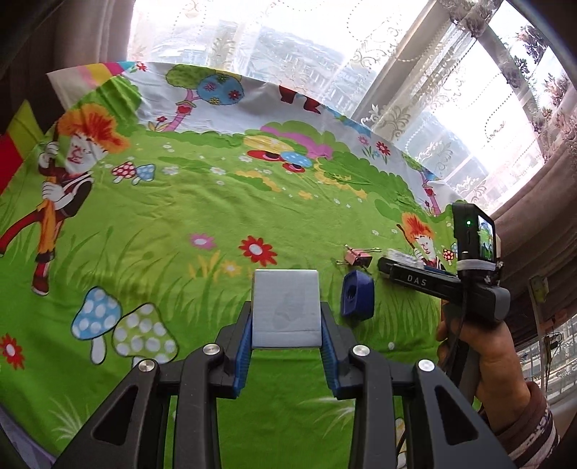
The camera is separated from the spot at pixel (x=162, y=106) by 29.6 centimetres.
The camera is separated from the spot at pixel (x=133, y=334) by 13.9 centimetres.
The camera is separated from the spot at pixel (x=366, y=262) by 24.4 centimetres.
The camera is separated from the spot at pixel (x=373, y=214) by 35.1 centimetres.
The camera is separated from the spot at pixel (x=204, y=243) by 20.9 centimetres.
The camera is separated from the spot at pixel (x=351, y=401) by 17.3 centimetres.
